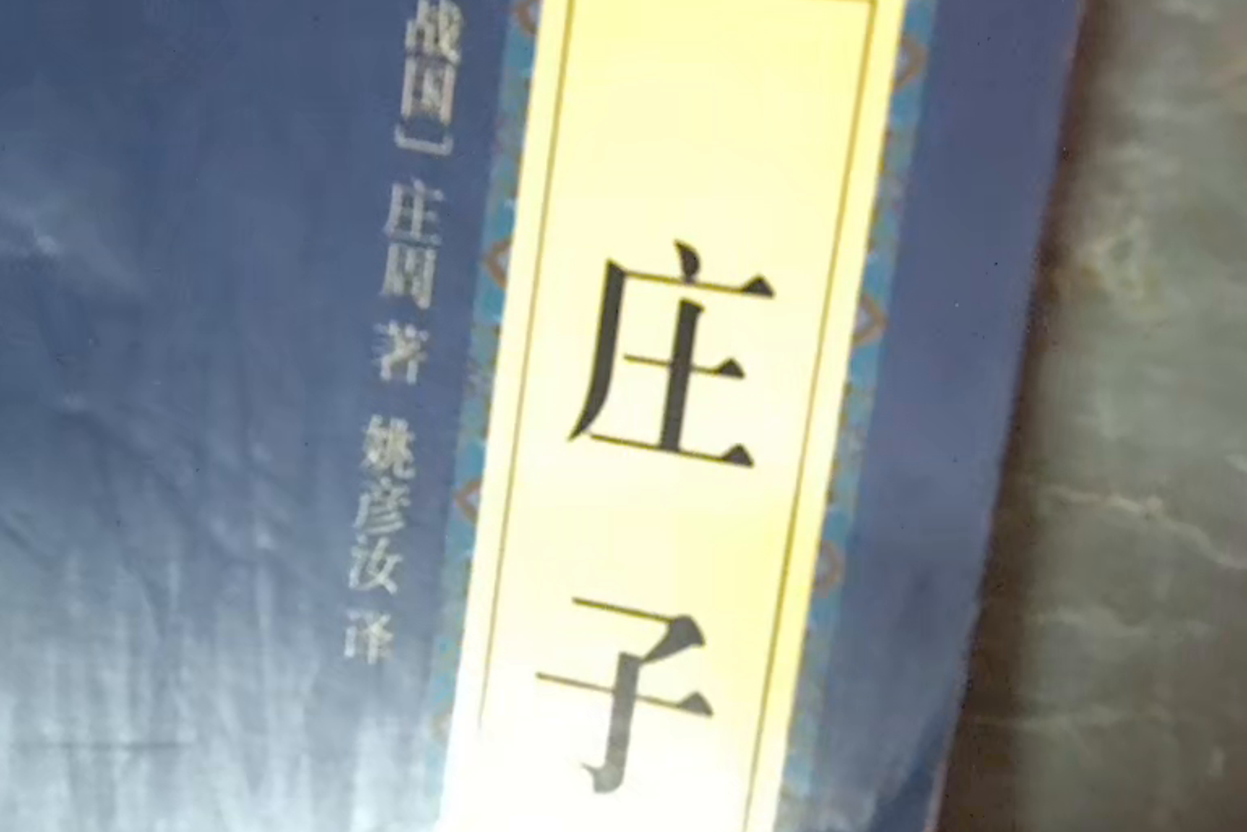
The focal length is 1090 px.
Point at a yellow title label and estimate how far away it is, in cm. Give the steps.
Location: (715, 64)
Edges: (480, 493), (819, 538)
Apparent size = sqrt((819 - 480)^2 + (538 - 493)^2) = 342 px
True size ≈ 2.9 cm
Distance = focal length * true size / apparent size = 1090 * 2.9 / 342 = 9.2 cm
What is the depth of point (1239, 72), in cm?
9.0
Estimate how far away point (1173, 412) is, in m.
0.091
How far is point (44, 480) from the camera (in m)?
0.095
